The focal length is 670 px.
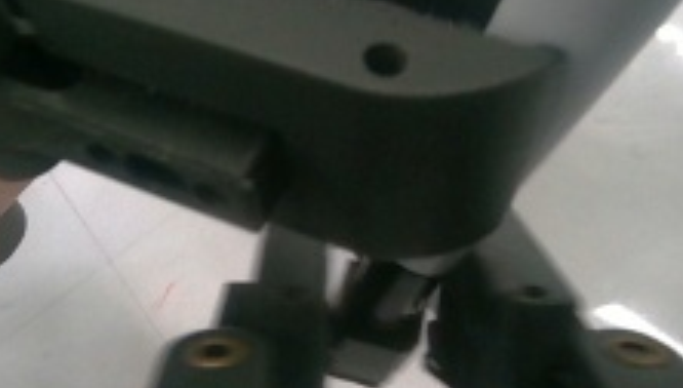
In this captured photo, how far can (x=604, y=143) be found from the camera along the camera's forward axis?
6.51 inches

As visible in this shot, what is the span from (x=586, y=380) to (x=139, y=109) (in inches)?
2.24

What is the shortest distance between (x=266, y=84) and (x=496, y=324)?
0.038 metres

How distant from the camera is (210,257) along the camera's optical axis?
0.890ft

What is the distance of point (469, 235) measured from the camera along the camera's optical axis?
6.8cm

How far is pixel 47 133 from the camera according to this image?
81mm

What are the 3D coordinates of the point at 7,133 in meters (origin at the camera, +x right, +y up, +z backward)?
(-0.042, 0.007, -0.082)

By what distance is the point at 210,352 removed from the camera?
69 millimetres

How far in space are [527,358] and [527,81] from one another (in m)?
0.034

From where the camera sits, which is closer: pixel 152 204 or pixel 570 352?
pixel 570 352

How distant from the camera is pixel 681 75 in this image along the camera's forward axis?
0.505 ft

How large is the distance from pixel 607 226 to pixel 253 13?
0.398 feet

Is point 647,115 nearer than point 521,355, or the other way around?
point 521,355

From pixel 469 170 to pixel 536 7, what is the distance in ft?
0.049

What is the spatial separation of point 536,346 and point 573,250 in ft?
0.328

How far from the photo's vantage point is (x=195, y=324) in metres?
0.249

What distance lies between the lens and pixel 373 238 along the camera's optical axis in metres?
0.067

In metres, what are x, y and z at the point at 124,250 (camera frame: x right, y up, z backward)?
(-0.095, -0.025, -0.291)

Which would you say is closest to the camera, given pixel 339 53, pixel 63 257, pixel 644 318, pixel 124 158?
pixel 339 53

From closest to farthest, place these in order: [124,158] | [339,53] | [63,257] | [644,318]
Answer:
[339,53], [124,158], [644,318], [63,257]

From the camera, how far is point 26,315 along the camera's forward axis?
282 mm

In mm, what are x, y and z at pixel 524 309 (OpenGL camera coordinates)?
(20, -13, -74)

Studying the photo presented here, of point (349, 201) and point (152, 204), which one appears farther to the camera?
point (152, 204)
